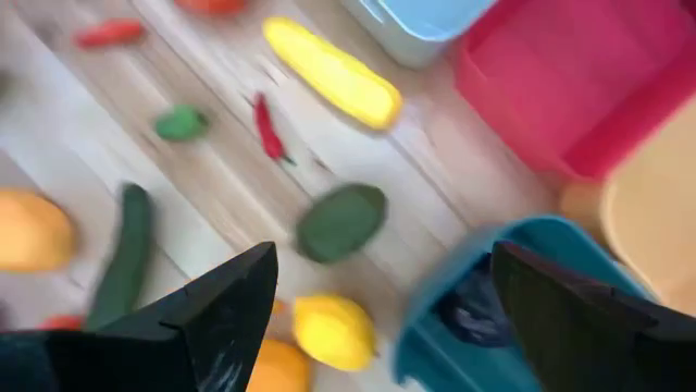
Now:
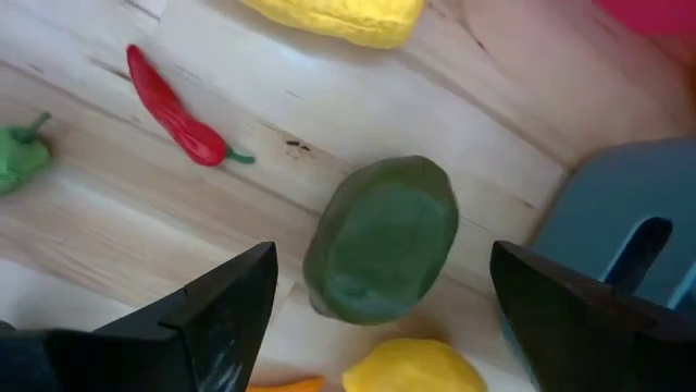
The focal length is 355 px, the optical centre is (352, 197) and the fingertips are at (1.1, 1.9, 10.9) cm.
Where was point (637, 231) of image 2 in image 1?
[470, 264]
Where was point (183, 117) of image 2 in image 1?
[269, 131]
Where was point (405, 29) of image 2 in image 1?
[384, 124]
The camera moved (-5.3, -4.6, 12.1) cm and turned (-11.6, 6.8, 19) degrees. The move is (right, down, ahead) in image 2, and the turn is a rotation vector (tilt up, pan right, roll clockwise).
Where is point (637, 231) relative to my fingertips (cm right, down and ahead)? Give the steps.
In image 1: (470, 264)
Lens distortion: small
Without the rotation = (470, 264) rotated by (11.6, -6.8, -19) degrees = (428, 158)
Disparity in x = 428 − 637 = -209 px
Pixels from centre = 428 − 352 = 76 px
Depth = (focal length × move right − pixels from centre × move ahead) / disparity = (355 × (-5.3) − 76 × 12.1) / (-209) = (-1881.5 − 919.6) / (-209) = -2801.1 / (-209) = 13.4 cm
Right of the camera = (x − centre x) × depth / focal length = (637 − 352) × 13.4 / 355 = 10.8 cm
Down from the camera = (y − centre y) × depth / focal length = (231 − 197) × 13.4 / 355 = 1.3 cm
Offset = (right, down, depth) − fingertips = (10.8, 1.3, 13.4) − (1.1, 1.9, 10.9) = (9.7, -0.6, 2.5) cm
Between the fingers? no
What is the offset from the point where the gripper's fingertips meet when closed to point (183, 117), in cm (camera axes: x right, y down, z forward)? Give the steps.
In image 1: (269, 131)
Lens distortion: small
Without the rotation = (269, 131) rotated by (11.6, -6.8, -19) degrees = (186, 92)
Disparity in y = 92 − 117 = -25 px
Pixels from centre = 92 − 197 = -105 px
Depth = (focal length × move down − pixels from centre × move ahead) / disparity = (355 × (-4.6) − (-105) × 12.1) / (-25) = (-1633 − (-1270.5)) / (-25) = -362.5 / (-25) = 14.5 cm
Right of the camera = (x − centre x) × depth / focal length = (183 − 352) × 14.5 / 355 = -6.9 cm
Down from the camera = (y − centre y) × depth / focal length = (117 − 197) × 14.5 / 355 = -3.3 cm
Offset = (right, down, depth) − fingertips = (-6.9, -3.3, 14.5) − (1.1, 1.9, 10.9) = (-8.0, -5.2, 3.6) cm
Between the fingers? no
